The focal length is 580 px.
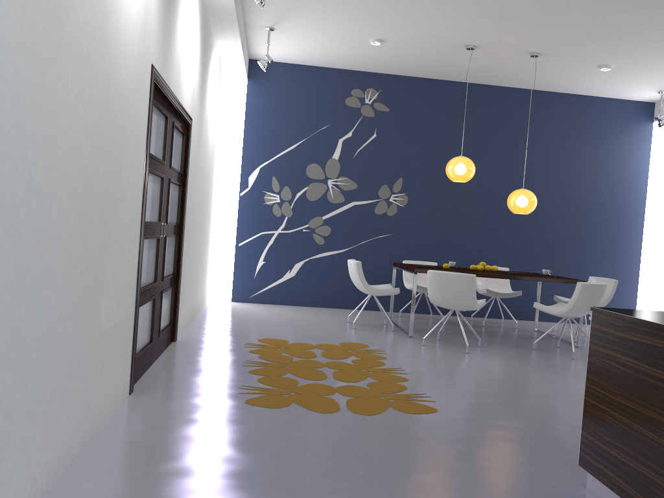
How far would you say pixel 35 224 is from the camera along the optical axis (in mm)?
1990

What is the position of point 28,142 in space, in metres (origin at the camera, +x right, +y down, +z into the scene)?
(-0.99, -0.35, 1.89)

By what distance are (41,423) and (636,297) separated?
8.96 metres

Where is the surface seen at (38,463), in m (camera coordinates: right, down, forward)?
(-1.11, 0.81, 2.18)

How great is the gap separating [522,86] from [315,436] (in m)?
7.07

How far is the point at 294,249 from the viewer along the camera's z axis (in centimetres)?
839

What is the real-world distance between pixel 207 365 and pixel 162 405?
3.48 ft

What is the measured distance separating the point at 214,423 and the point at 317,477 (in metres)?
0.84

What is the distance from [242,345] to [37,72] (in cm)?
374

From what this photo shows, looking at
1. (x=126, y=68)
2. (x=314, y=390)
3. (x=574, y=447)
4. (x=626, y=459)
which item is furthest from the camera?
(x=314, y=390)

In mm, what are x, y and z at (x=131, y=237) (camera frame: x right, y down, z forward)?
(-1171, -70, 3354)

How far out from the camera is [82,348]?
8.52 ft

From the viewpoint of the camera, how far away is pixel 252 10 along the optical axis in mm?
6365

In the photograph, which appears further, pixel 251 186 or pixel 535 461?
pixel 251 186

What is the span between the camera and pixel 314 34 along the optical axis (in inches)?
275

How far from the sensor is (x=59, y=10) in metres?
2.05

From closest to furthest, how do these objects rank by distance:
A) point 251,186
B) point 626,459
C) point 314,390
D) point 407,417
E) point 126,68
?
point 626,459, point 126,68, point 407,417, point 314,390, point 251,186

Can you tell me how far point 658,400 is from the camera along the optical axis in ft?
7.33

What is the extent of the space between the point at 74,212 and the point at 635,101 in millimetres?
8911

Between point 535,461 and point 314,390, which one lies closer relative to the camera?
point 535,461

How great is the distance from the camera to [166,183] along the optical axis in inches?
174

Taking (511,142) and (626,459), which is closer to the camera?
(626,459)

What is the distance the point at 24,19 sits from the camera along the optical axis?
1.79 m
